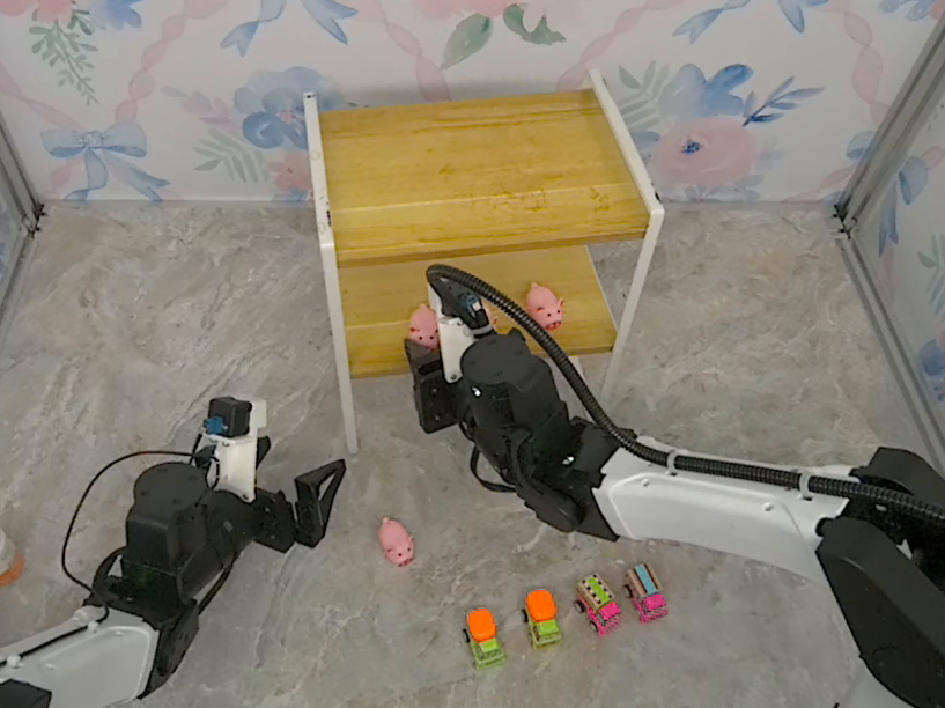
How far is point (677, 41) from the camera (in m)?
1.05
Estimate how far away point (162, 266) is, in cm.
116.2
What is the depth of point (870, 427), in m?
1.00
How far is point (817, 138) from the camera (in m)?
1.17
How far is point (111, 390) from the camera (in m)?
1.04
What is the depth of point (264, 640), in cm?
86.0
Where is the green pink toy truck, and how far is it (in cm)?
(600, 605), 84.8 cm
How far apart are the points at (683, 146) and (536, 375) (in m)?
0.66
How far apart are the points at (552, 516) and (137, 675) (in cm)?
32.8
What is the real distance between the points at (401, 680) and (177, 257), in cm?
62.1
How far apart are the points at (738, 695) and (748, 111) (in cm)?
71.4
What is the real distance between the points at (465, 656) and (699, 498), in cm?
37.3
